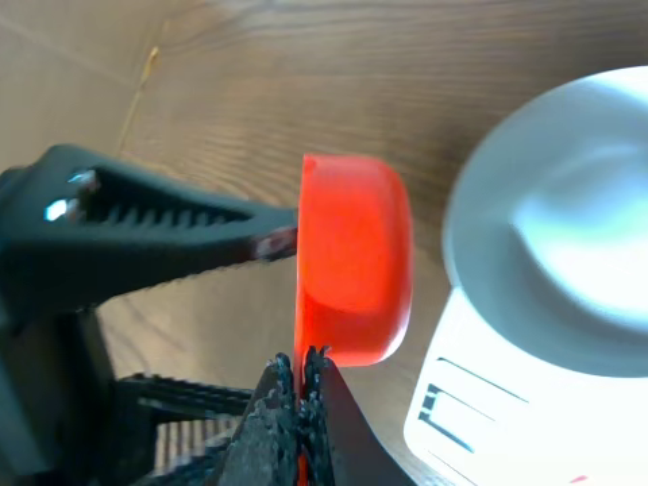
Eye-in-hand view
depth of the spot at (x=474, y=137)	12.2 inches.
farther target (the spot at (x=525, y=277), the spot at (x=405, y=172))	The spot at (x=405, y=172).
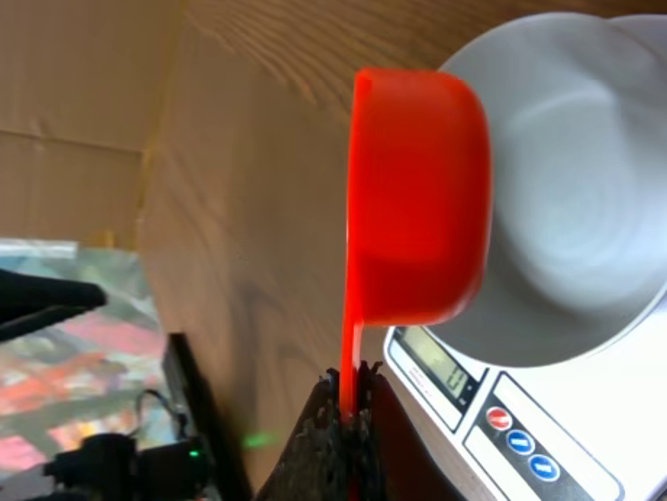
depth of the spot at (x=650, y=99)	5.8 inches.
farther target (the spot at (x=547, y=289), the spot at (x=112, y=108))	The spot at (x=112, y=108).
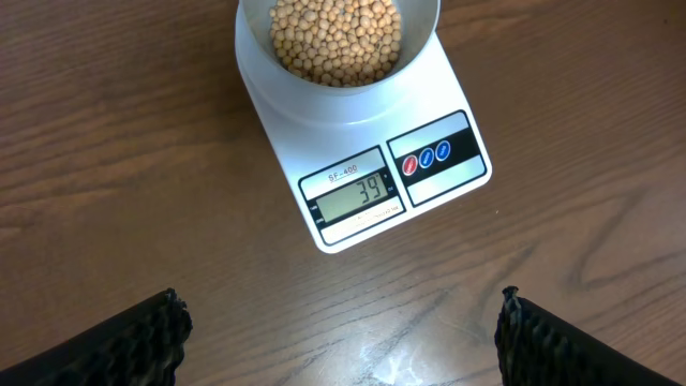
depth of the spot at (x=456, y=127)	10.6 inches.
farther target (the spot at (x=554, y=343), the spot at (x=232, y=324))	The spot at (x=232, y=324).
